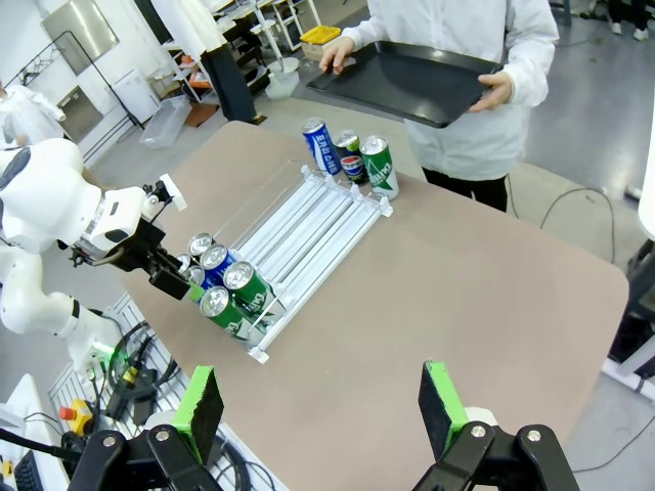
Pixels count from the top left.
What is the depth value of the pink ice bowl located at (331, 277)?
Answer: I don't see the pink ice bowl anywhere in the frame.
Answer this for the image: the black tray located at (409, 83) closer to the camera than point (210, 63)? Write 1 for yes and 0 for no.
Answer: 1
